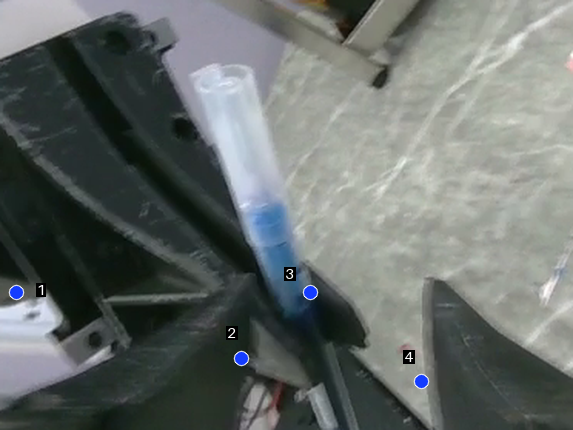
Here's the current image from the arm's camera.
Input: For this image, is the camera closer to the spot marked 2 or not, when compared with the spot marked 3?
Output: Yes
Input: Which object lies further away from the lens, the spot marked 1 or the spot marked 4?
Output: The spot marked 4 sits farther back.
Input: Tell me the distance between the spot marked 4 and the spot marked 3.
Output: It's about 284 millimeters.
